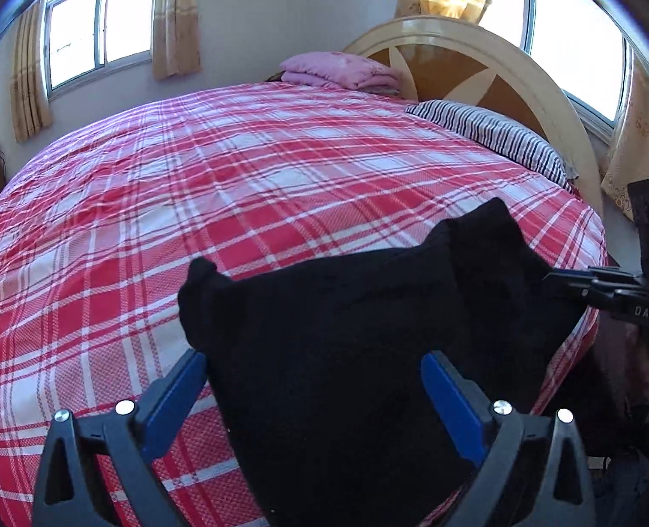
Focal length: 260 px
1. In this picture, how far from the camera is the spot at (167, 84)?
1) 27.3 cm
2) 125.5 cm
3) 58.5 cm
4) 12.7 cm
2
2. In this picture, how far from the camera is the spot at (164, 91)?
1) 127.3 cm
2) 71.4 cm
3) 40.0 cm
1
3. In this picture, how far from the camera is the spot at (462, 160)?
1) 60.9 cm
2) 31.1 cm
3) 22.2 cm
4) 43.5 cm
4
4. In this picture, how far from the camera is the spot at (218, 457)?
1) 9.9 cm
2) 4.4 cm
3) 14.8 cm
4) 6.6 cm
1
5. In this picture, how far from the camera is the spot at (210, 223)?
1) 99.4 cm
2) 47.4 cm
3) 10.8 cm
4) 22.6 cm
4
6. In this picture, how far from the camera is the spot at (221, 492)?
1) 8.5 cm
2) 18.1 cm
1
